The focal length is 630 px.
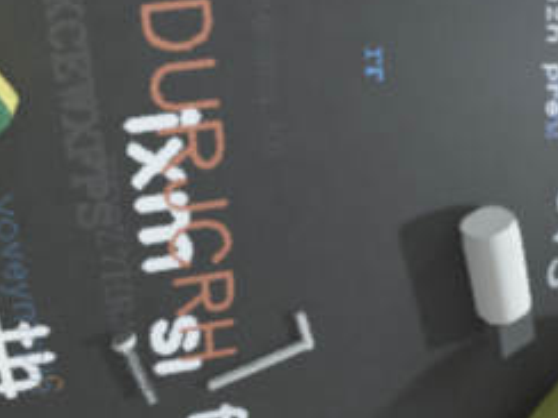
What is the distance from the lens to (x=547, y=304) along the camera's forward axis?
0.790ft

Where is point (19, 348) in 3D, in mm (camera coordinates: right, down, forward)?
(-76, 42, 173)

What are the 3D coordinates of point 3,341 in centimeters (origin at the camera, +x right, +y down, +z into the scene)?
(-8.1, 3.9, 17.1)

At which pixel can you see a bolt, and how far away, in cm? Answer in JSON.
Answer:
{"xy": [126, 348], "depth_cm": 17.7}

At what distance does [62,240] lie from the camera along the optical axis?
0.17 metres

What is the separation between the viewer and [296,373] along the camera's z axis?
209 mm

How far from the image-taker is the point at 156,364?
190mm

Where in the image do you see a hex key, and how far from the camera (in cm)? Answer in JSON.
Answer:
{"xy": [273, 357], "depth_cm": 20.0}

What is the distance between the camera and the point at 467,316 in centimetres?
22.7

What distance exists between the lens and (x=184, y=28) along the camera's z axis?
0.16m

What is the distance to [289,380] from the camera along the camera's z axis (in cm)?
20.9

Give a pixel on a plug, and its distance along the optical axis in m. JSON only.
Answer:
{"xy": [499, 277], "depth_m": 0.202}

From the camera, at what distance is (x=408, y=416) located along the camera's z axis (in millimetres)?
234
